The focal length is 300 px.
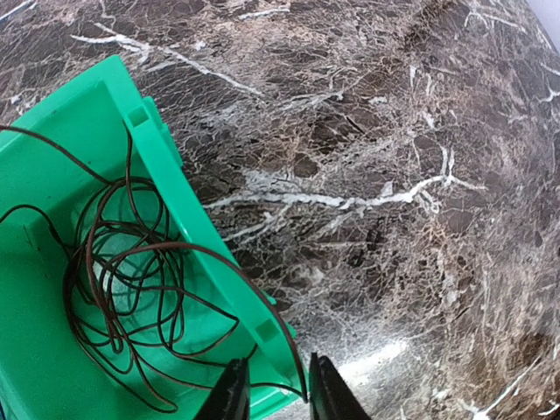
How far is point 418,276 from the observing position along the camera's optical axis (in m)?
0.189

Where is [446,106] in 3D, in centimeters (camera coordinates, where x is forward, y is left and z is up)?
(21.4, -14.6, 8.8)

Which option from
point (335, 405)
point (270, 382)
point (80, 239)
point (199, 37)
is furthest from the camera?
point (199, 37)

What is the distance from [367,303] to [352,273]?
0.074ft

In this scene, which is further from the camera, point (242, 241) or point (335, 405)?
point (242, 241)

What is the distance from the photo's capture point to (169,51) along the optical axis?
186 mm

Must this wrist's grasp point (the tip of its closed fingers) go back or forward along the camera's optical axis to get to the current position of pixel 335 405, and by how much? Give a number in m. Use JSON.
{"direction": "back", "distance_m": 0.032}

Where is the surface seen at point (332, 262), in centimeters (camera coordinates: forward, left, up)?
(18.2, -3.7, -3.1)

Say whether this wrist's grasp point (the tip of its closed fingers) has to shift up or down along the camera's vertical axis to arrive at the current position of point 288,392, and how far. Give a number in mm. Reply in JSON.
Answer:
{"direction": "down", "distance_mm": 36}

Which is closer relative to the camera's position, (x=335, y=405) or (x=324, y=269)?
(x=335, y=405)

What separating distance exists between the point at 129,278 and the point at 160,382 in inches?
2.65

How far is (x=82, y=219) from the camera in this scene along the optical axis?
16.1cm

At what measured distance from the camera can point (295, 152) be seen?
0.617 feet

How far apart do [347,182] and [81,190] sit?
0.170m

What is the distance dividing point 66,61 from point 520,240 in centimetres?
41.3

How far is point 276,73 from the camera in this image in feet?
0.638

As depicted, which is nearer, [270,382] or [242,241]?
[270,382]

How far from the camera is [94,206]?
0.535 feet

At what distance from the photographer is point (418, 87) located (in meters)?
0.211

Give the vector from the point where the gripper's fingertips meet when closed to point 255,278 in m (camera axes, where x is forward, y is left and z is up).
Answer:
(0.082, 0.013, 0.014)

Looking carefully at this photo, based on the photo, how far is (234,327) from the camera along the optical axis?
0.541ft

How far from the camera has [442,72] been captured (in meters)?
0.219

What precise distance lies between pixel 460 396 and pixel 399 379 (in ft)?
0.243

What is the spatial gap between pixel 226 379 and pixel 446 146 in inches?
8.80

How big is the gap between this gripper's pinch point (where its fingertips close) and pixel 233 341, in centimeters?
8.0

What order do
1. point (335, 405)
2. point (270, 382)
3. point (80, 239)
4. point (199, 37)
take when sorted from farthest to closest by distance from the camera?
1. point (199, 37)
2. point (80, 239)
3. point (270, 382)
4. point (335, 405)

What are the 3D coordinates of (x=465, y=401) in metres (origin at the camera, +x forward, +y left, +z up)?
(0.181, -0.163, -0.160)
